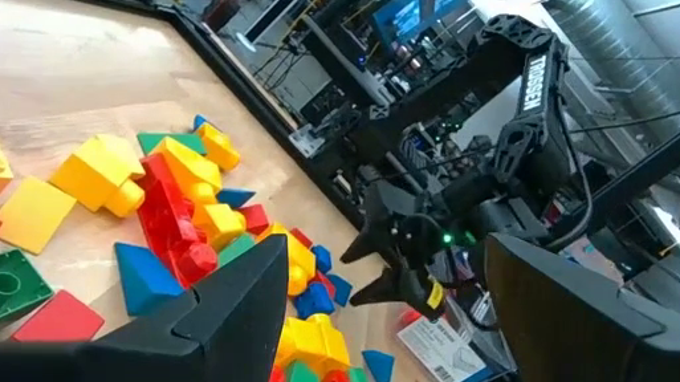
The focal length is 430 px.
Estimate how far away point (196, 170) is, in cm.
41.1
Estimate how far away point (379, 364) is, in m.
0.473
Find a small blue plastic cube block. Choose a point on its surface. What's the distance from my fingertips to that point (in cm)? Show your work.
Where the fingertips would meet: pixel (382, 257), depth ≈ 11.0 cm
Small blue plastic cube block: pixel (310, 303), depth ≈ 43.8 cm
Ahead = object depth − fingertip depth = 43.8 − 11.0 = 32.8 cm
Right of the fingertips ≈ -4.3 cm
Down from the fingertips ≈ 10.4 cm
Distance = √(ahead² + right² + down²) = √(32.8² + (-4.3)² + 10.4²) = 34.7 cm
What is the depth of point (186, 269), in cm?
31.5
